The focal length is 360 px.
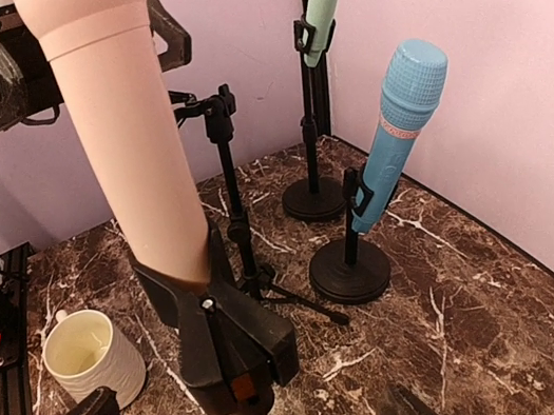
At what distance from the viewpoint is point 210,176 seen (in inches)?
30.30

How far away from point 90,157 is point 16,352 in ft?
1.550

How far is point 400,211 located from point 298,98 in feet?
1.265

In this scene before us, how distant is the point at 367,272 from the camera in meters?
0.460

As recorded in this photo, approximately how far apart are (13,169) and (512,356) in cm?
83.7

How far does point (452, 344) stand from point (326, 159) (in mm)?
464

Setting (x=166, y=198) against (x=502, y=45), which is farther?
(x=502, y=45)

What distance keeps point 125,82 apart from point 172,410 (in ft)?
1.191

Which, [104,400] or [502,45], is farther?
[502,45]

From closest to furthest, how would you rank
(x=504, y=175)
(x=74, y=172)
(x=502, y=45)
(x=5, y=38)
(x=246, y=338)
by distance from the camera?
(x=246, y=338) → (x=5, y=38) → (x=502, y=45) → (x=504, y=175) → (x=74, y=172)

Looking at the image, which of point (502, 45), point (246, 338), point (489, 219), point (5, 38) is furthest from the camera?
point (489, 219)

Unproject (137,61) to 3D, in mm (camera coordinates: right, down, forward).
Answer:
(-41, -45, 98)

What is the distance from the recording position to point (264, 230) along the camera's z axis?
1.900 ft

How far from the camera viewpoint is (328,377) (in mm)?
363

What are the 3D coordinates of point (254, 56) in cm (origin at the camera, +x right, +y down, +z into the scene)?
(-4.2, -31.8, 71.4)

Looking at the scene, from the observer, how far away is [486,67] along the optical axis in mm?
444

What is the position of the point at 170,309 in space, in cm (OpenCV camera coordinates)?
(-4.2, 4.0, 13.3)

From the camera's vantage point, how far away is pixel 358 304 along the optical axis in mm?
440

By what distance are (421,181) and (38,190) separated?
74.4cm

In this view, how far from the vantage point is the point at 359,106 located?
2.449ft

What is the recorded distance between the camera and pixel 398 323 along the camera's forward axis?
409 millimetres

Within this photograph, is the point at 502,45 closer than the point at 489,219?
Yes

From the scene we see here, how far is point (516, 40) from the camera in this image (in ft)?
1.256
